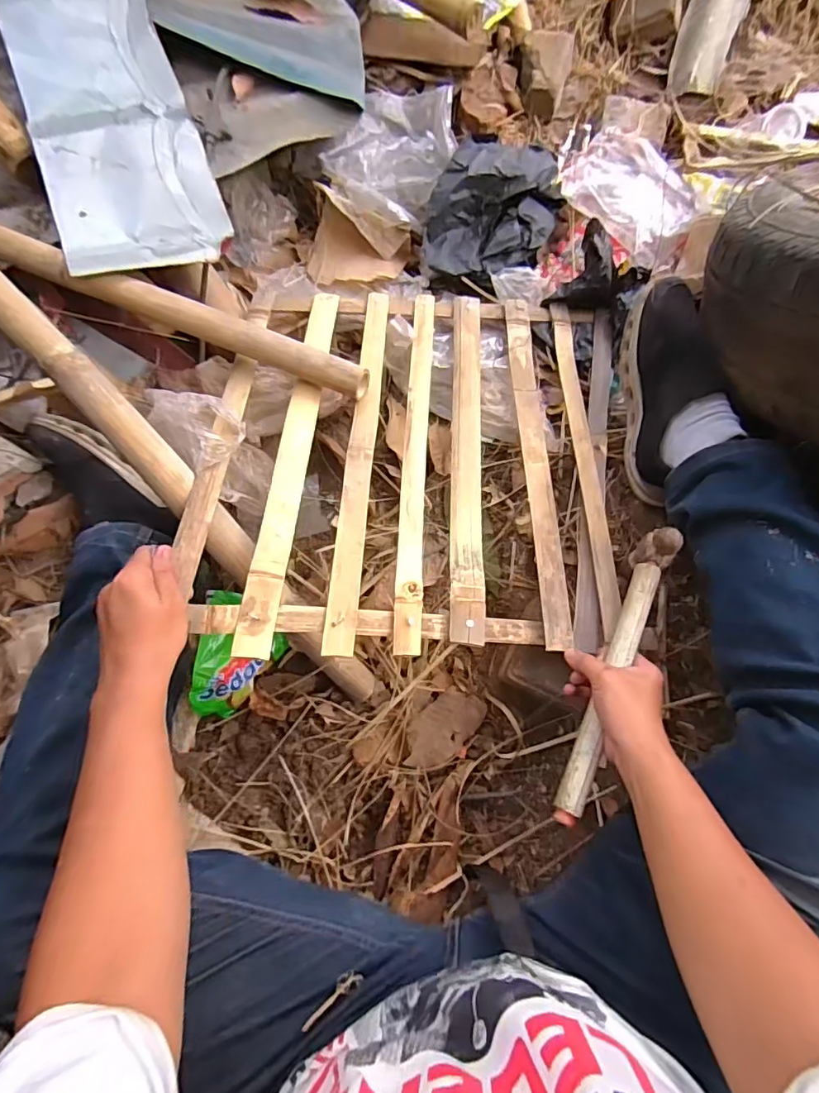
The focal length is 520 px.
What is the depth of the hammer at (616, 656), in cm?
49.5
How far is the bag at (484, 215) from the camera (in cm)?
76.8
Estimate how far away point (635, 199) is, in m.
0.750
